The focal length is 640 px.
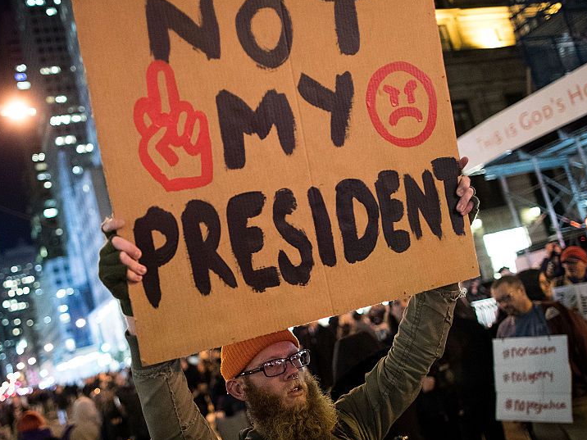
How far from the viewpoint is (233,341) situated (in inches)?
89.4

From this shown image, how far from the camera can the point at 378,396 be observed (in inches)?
115

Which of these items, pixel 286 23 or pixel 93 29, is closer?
pixel 93 29

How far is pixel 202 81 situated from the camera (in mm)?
2453

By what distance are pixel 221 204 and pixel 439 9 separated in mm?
33180

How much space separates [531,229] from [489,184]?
557cm

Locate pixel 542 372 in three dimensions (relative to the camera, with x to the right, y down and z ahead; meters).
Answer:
(2.14, 1.32, 5.63)

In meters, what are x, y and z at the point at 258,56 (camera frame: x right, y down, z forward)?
(-0.14, -0.66, 2.58)

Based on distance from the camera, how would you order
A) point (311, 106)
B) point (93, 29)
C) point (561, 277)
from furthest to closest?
point (561, 277) > point (311, 106) > point (93, 29)

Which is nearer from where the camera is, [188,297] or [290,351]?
[188,297]

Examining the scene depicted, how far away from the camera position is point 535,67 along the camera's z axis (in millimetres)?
20473

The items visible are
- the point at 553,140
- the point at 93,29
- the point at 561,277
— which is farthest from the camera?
the point at 553,140

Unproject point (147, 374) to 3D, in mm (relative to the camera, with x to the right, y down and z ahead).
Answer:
(-501, 533, 2156)

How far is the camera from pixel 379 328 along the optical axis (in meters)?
12.7

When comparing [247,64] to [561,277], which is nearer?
[247,64]

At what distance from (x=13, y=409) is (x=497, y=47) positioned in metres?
29.5

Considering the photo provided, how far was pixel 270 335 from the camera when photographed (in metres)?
2.81

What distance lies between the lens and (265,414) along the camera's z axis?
8.59ft

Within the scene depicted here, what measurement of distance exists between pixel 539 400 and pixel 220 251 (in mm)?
4235

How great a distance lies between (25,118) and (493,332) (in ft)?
38.2

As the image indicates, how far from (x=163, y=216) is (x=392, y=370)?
132 cm

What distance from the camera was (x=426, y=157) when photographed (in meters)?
2.86

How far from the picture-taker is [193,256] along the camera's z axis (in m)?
2.30
